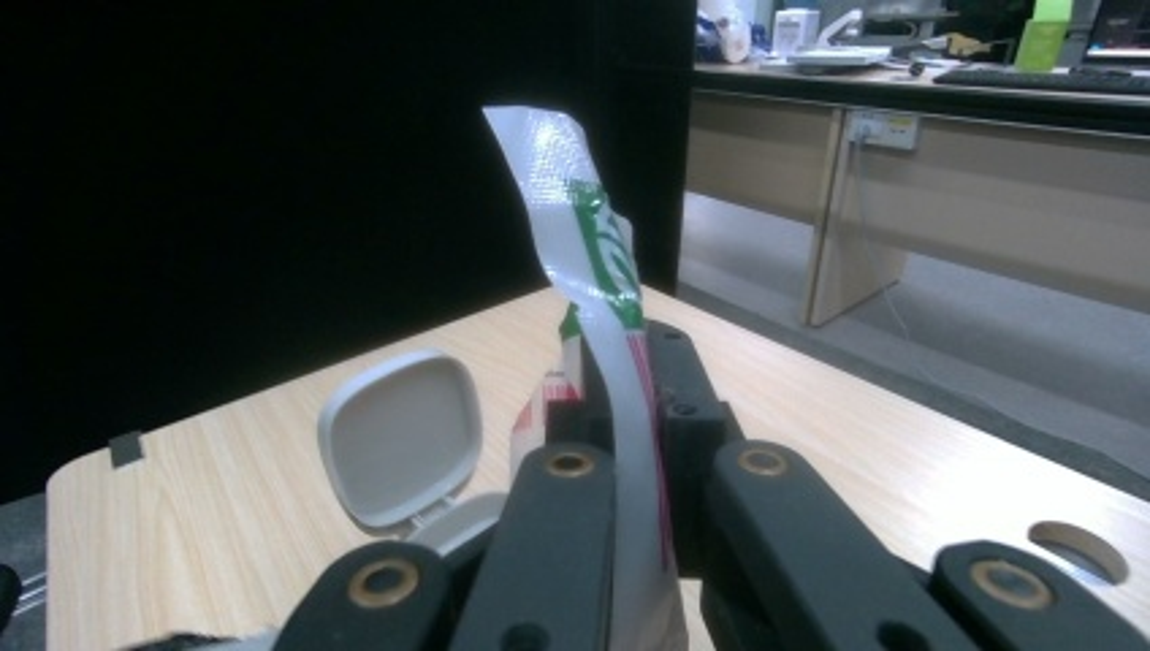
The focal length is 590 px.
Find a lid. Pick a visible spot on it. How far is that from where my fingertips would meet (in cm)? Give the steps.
Where the fingertips would meet: at (620, 360), depth ~ 11.2 cm
Lid: at (400, 427), depth ~ 26.3 cm
Forward = object depth - fingertip depth = 26.3 - 11.2 = 15.1 cm
Right of the fingertips ~ -8.7 cm
Down from the fingertips ~ 3.9 cm
Straight-line distance = sqrt(forward**2 + right**2 + down**2) = sqrt(15.1**2 + (-8.7)**2 + 3.9**2) = 17.9 cm
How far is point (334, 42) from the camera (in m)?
0.865
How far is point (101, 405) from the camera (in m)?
0.875
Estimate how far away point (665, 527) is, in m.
0.077
